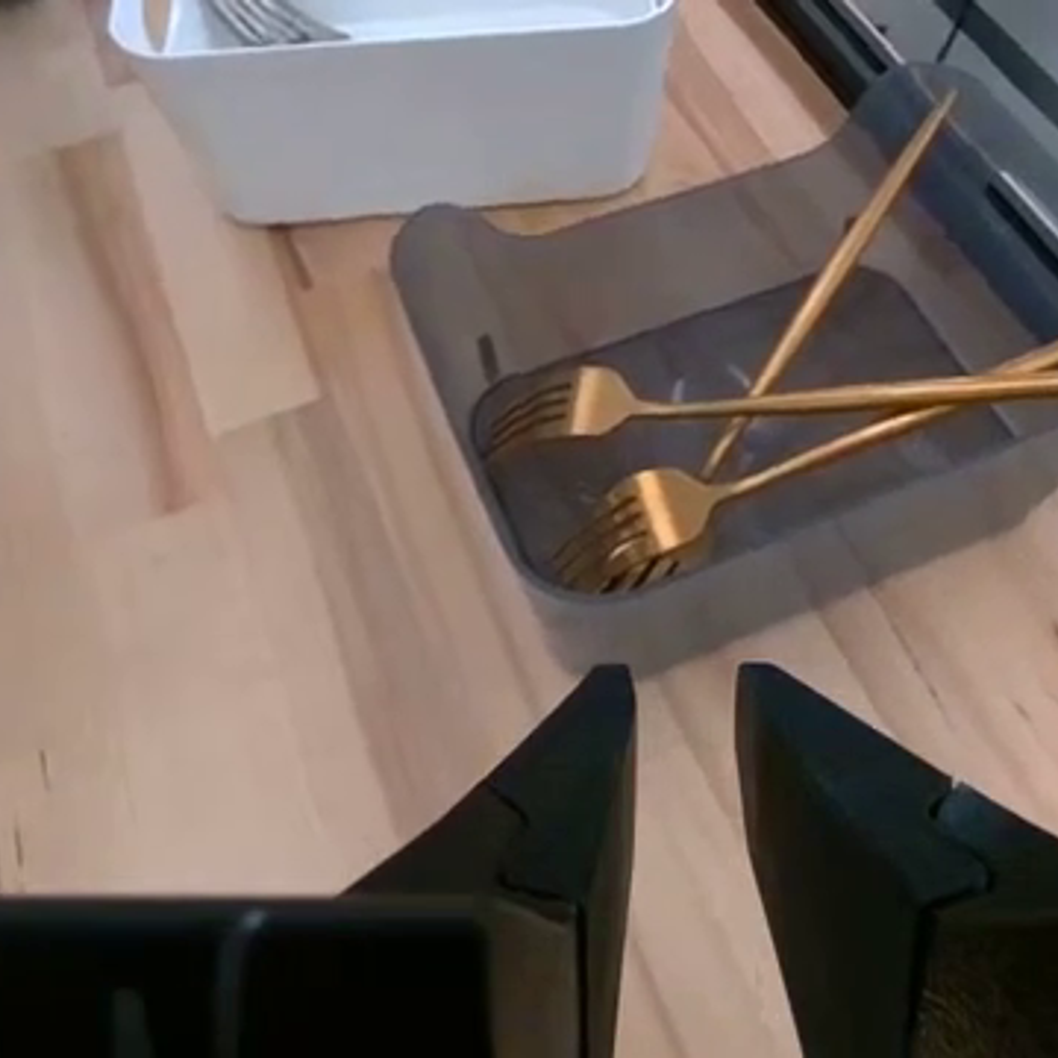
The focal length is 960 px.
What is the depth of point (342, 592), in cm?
30.8
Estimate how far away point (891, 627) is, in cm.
30.0
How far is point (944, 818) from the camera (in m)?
0.069
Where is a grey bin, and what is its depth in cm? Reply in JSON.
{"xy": [650, 292], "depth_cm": 34.1}
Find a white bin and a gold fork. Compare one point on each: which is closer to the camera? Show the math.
White bin: pixel (480, 104), depth ~ 33.5 cm
Gold fork: pixel (630, 548), depth ~ 28.4 cm
Comparison: 28.4 < 33.5
Closer to the camera: gold fork
